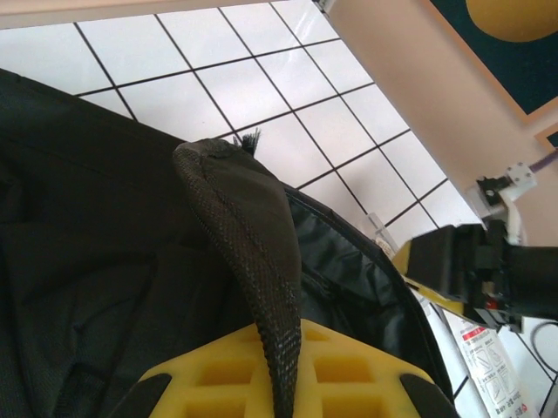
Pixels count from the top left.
1. What is the depth value of the woven strap at (248, 225)? [meters] Just the number.
0.075
